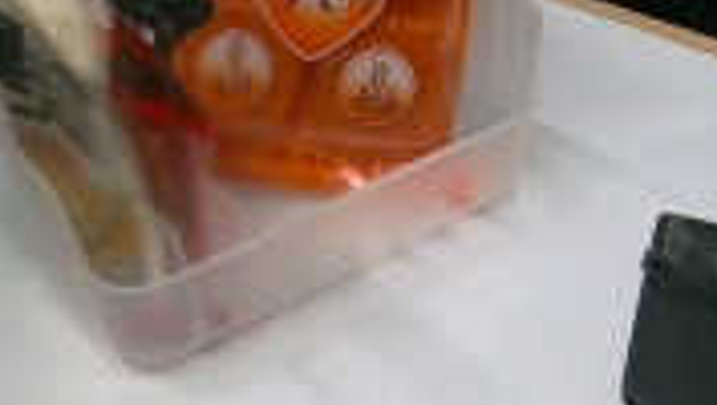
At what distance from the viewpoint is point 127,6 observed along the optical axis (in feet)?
1.010

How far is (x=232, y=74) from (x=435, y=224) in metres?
0.118

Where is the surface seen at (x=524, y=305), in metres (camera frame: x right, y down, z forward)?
(0.067, 0.043, 0.381)

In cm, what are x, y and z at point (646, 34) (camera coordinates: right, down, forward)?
(17.3, -10.3, 58.4)

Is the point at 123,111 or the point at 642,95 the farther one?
the point at 642,95

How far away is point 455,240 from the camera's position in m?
0.418

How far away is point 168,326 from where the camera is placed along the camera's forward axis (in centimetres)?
33.5

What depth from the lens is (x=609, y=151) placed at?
0.475 metres

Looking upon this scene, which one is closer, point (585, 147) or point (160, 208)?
point (160, 208)

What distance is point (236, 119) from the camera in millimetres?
425

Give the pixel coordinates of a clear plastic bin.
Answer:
(394, 212)

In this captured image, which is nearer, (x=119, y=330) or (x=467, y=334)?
(x=119, y=330)

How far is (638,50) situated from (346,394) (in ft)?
1.075

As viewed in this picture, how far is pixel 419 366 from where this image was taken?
352mm

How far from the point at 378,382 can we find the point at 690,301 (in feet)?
0.873

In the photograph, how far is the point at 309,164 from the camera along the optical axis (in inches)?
17.29

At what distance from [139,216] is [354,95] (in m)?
0.143

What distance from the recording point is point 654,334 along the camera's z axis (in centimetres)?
9.3
